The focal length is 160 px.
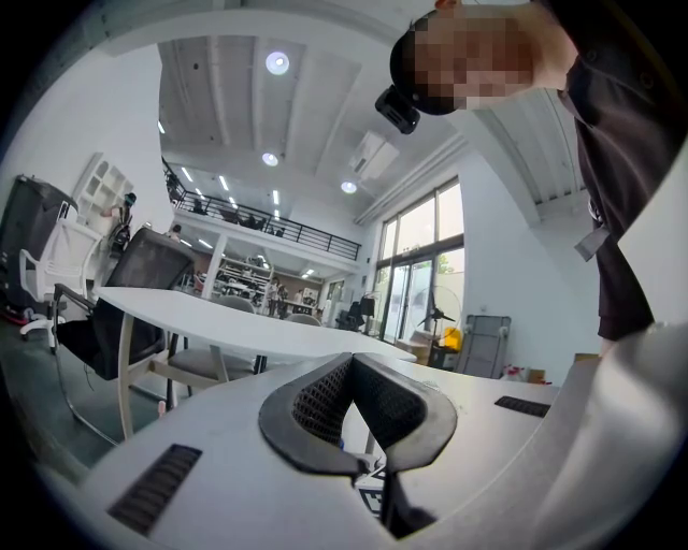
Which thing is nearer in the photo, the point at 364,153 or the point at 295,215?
the point at 364,153

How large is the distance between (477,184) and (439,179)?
51.94 inches

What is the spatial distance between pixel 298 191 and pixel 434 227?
15.778 ft

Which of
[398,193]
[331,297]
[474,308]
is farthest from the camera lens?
[331,297]

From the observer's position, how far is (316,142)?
4.32 m

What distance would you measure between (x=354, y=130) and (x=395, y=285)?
4.62 metres

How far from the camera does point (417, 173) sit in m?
3.71

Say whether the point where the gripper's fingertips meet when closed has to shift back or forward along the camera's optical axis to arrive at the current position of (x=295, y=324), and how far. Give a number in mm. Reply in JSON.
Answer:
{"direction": "forward", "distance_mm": 770}

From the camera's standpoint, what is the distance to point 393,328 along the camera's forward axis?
4.03m

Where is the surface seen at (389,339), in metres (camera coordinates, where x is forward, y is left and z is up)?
(4.031, -1.117, -1.754)

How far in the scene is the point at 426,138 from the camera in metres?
3.22

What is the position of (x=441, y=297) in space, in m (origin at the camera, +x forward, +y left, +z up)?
(2.998, -1.900, -0.472)

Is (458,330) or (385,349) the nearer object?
(385,349)

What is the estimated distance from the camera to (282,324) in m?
0.78

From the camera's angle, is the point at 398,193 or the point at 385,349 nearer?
the point at 385,349

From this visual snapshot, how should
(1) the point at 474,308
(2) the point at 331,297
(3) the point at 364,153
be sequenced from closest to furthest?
(1) the point at 474,308 < (3) the point at 364,153 < (2) the point at 331,297

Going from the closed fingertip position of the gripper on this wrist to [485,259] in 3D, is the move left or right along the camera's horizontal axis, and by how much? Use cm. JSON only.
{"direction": "right", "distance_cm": 216.4}

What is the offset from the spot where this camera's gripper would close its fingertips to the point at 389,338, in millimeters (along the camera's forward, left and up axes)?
(3933, -1111, -1675)

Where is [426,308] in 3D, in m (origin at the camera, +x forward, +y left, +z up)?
(3.295, -1.721, -0.768)

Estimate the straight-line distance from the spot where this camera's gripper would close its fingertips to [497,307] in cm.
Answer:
268.9

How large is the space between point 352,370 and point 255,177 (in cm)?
683.7

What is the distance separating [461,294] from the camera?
2.58 meters

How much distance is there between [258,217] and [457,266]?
6.28 m

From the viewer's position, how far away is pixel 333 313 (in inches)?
227.70

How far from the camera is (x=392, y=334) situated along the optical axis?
4006 mm

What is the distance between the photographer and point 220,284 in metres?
4.36

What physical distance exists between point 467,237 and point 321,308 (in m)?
5.13
